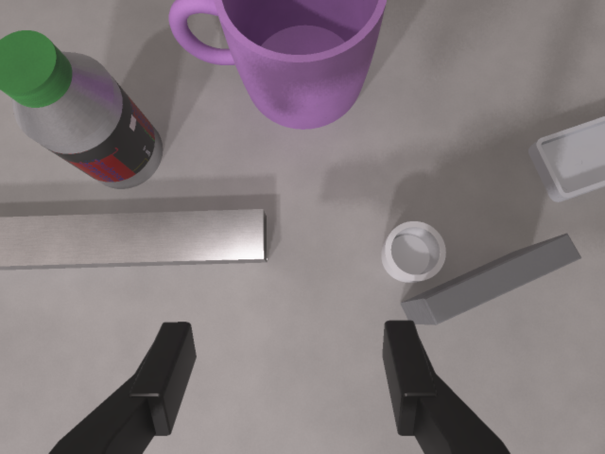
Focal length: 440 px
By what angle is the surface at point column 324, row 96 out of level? 88 degrees.
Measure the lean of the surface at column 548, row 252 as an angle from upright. 90 degrees.
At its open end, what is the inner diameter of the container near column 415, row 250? 0.027 m.
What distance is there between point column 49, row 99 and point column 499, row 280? 0.221 m.
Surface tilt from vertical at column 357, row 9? 2 degrees.
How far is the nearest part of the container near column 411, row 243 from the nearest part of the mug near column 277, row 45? 0.080 m.
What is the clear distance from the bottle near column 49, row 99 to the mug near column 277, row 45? 0.043 m.
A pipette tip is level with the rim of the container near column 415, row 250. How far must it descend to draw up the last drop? 0.019 m.
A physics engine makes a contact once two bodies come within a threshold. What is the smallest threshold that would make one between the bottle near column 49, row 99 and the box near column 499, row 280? 0.176 m.
